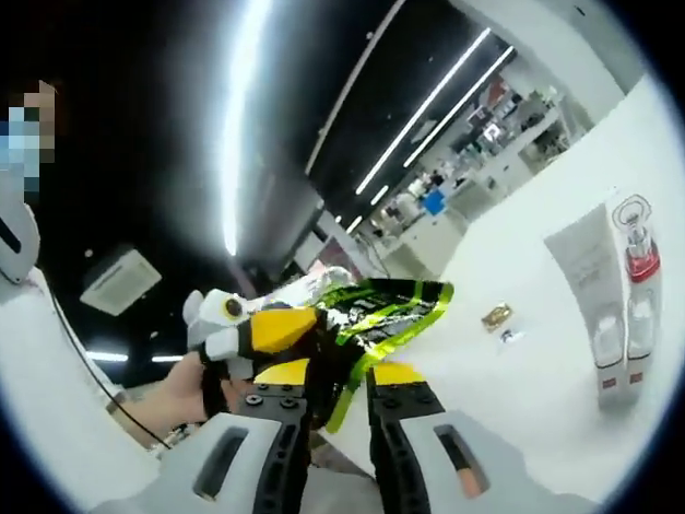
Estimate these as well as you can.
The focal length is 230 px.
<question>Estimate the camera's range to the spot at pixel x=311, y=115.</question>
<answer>102.8 inches</answer>
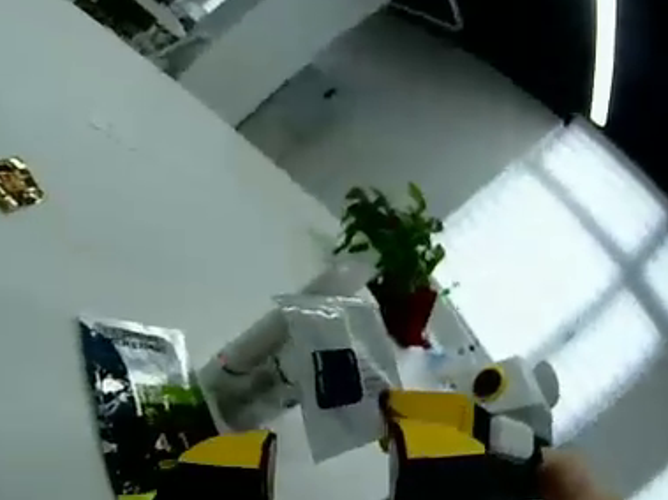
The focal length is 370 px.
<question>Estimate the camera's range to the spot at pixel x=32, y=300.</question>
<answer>8.4 inches</answer>
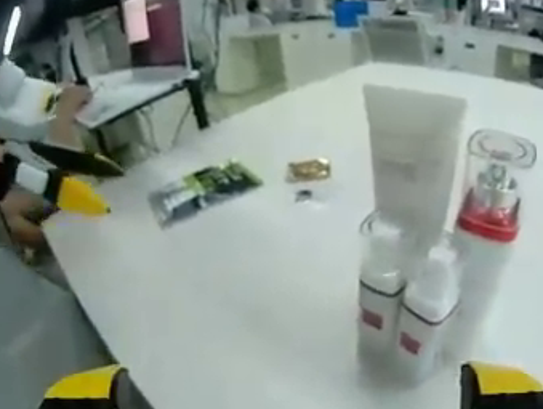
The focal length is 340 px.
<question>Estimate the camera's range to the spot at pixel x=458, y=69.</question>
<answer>77.8 inches</answer>
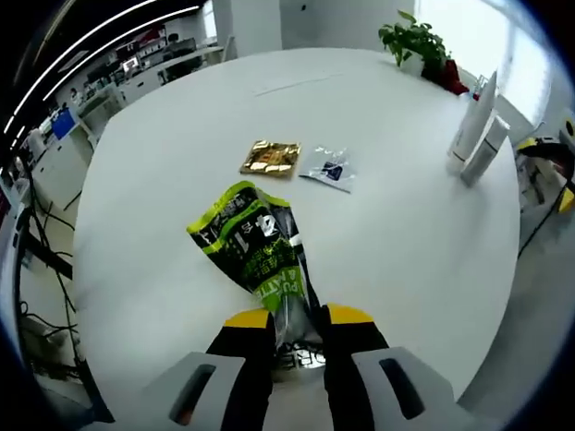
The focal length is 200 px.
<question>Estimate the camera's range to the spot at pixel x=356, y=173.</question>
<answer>8.6 inches</answer>
